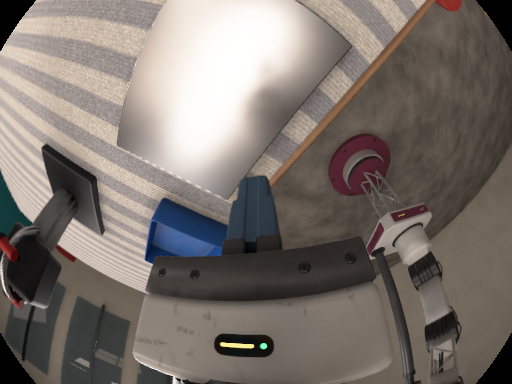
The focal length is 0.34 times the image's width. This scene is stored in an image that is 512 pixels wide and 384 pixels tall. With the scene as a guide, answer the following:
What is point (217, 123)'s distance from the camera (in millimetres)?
209

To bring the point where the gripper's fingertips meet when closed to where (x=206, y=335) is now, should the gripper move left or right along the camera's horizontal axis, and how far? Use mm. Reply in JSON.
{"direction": "left", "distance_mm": 18}

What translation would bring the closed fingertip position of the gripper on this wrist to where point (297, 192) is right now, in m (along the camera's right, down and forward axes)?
(0.334, 0.001, 1.265)

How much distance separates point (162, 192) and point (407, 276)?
13.990 ft

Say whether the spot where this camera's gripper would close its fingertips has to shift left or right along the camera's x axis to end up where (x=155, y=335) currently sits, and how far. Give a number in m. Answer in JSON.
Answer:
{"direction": "left", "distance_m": 0.039}

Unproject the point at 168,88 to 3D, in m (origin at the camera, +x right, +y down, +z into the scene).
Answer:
(-0.109, -0.129, 0.174)

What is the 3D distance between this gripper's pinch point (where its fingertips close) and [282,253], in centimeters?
7.1

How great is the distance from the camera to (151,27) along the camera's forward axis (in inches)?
4.56

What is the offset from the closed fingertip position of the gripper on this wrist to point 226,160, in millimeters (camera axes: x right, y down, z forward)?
(-44, -48, 114)

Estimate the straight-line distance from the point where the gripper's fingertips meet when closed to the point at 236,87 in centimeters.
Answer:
13.6

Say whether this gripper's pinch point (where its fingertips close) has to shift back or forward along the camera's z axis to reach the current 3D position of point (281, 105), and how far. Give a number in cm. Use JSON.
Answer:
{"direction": "forward", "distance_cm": 6.3}

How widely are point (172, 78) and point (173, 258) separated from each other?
20.3 centimetres

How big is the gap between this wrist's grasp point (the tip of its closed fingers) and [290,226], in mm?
1626

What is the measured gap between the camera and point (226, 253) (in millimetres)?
75

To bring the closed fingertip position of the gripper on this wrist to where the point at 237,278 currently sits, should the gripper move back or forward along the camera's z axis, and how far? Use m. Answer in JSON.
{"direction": "back", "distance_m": 0.072}

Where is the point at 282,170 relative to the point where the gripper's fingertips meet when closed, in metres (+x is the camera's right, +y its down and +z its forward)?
(0.041, -0.038, 0.149)

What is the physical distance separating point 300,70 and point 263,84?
47 millimetres

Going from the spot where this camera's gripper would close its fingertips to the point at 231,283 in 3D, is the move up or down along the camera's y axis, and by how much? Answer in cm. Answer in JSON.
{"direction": "down", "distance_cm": 3.0}

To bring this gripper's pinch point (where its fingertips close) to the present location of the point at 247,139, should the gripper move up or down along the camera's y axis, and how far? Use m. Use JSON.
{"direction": "up", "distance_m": 0.072}

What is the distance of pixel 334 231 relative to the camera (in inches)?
69.47
